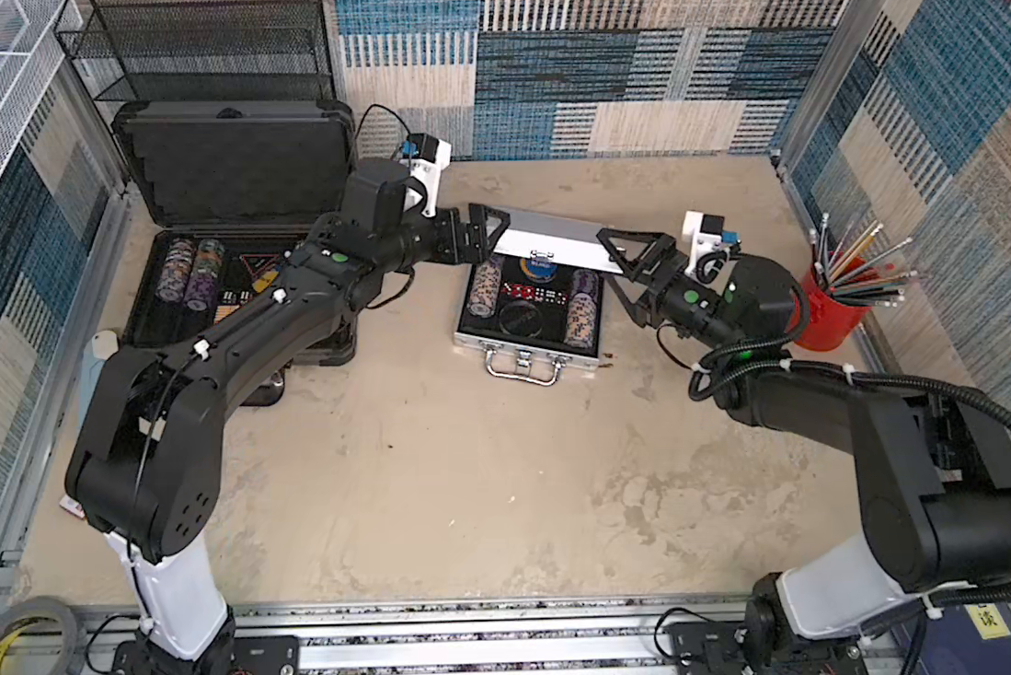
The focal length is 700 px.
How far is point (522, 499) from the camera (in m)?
0.869
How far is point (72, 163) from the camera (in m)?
1.131
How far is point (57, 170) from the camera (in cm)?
108.6
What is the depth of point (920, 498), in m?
0.466
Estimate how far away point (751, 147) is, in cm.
126.3
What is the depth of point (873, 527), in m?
0.501
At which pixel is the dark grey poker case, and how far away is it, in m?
(217, 191), 1.023 m
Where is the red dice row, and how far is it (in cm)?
(511, 288), 104.1 cm
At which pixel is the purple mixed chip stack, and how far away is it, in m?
(201, 287), 1.021 m
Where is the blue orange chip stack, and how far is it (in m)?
(170, 286), 1.022 m
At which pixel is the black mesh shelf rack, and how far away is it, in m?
(160, 35), 1.055 m
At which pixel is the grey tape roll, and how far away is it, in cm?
(62, 612), 77.1 cm
